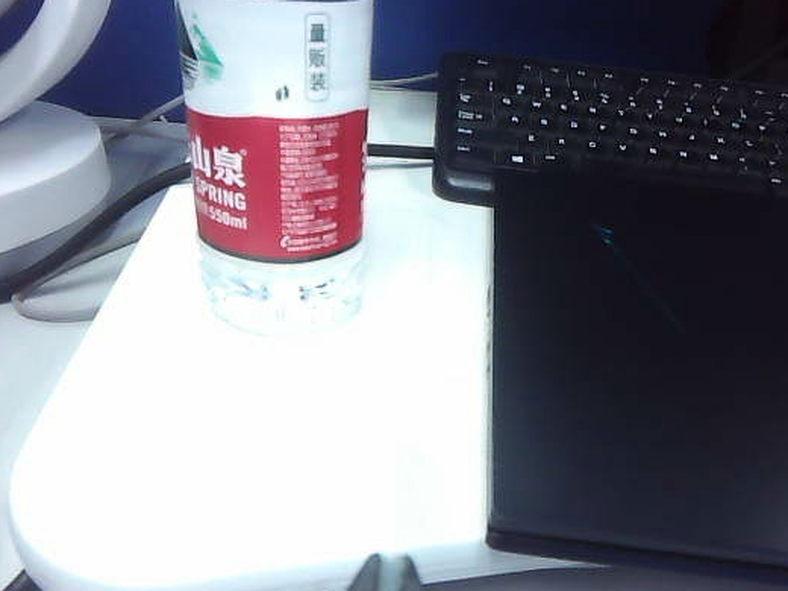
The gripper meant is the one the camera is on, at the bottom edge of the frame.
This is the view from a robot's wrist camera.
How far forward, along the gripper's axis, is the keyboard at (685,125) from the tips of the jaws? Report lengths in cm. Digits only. 37.1
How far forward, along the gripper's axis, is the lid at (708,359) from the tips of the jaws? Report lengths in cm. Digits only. 14.8
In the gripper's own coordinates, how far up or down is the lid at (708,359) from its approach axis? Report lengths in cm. 6.9 down
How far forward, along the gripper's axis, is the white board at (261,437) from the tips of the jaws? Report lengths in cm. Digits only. 10.3
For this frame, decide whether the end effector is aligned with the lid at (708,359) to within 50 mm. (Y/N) N.
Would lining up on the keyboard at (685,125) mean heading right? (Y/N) Y.
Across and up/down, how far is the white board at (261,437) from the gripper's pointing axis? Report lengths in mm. 54 left and 69 down
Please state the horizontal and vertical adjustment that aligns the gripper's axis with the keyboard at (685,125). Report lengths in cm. 15.1 right and 4.3 down
